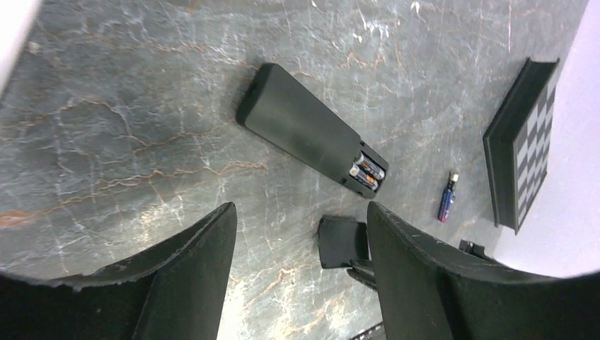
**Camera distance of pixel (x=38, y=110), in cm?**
11.1 cm.

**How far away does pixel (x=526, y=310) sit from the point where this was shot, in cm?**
4.7 cm.

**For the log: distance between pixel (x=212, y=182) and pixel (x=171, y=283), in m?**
0.097 m.

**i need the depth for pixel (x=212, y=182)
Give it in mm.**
168 mm.

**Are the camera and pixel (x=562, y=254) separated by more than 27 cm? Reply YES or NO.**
YES.

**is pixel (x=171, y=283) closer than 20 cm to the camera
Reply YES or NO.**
YES.

